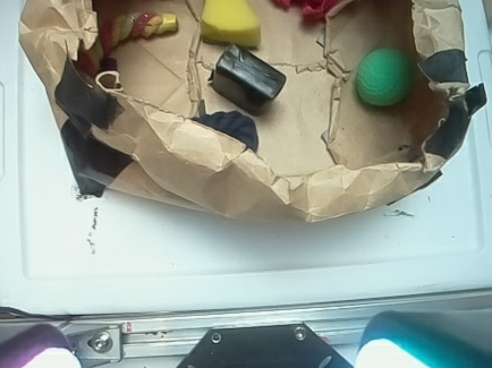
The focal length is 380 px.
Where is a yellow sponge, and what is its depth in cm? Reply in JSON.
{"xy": [229, 19], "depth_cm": 27.1}
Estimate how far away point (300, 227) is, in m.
0.286
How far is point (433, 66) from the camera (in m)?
0.193
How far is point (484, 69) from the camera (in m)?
0.292
